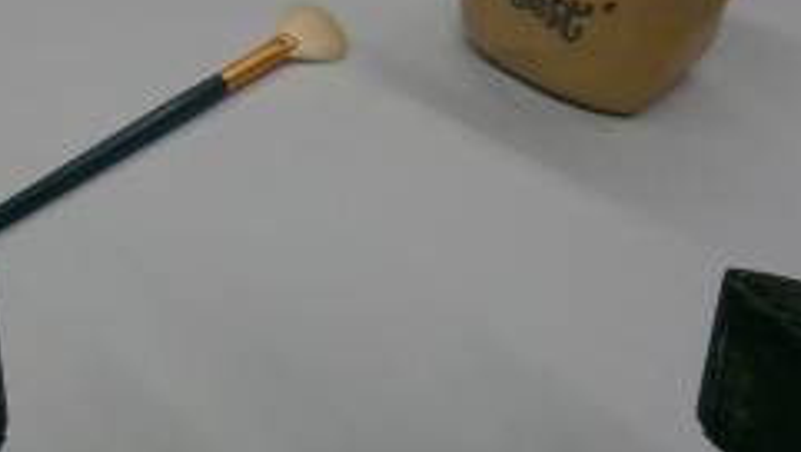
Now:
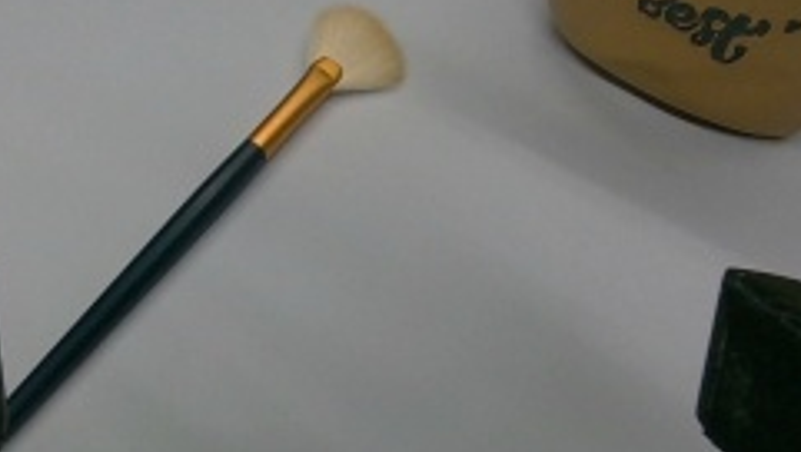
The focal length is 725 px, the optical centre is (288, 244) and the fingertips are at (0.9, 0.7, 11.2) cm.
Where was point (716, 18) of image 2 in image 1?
[558, 4]
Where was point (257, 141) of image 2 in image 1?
[224, 75]
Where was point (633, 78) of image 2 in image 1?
[516, 65]
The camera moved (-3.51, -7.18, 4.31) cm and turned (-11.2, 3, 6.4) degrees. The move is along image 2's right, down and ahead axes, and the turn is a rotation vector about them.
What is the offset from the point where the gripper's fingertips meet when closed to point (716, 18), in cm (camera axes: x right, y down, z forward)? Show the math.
Same point in image 1: (558, 4)
Lens distortion: small
Without the rotation = (558, 4) rotated by (11.2, -3, -6.4) degrees = (500, -190)
Shift in x = 500 - 716 = -216 px
Pixels from centre = 500 - 288 = 212 px
Depth = (focal length × move right - pixels from centre × move ahead) / shift = (725 × (-3.51) - 212 × 4.31) / (-216) = (-2544.75 - 913.72) / (-216) = -3458.47 / (-216) = 16.0 cm
Right of the camera = (x - centre x) × depth / focal length = (716 - 288) × 16.0 / 725 = 9.4 cm
Down from the camera = (y - centre y) × depth / focal length = (18 - 244) × 16.0 / 725 = -5.0 cm
Offset = (right, down, depth) - fingertips = (9.4, -5.0, 16.0) - (0.9, 0.7, 11.2) = (8.5, -5.7, 4.8) cm
Would closing now pinch that exact spot? no
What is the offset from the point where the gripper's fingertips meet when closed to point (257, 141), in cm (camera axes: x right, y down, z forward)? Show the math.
Same point in image 1: (224, 75)
Lens distortion: small
Without the rotation = (224, 75) rotated by (11.2, -3, -6.4) degrees = (152, -74)
Shift in y = -74 - 141 = -215 px
Pixels from centre = -74 - 244 = -318 px
Depth = (focal length × move down - pixels from centre × move ahead) / shift = (725 × (-7.18) - (-318) × 4.31) / (-215) = (-5205.5 - (-1370.58)) / (-215) = -3834.92 / (-215) = 17.8 cm
Right of the camera = (x - centre x) × depth / focal length = (257 - 288) × 17.8 / 725 = -0.8 cm
Down from the camera = (y - centre y) × depth / focal length = (141 - 244) × 17.8 / 725 = -2.5 cm
Offset = (right, down, depth) - fingertips = (-0.8, -2.5, 17.8) - (0.9, 0.7, 11.2) = (-1.7, -3.2, 6.6) cm
Would closing now pinch that exact spot? no
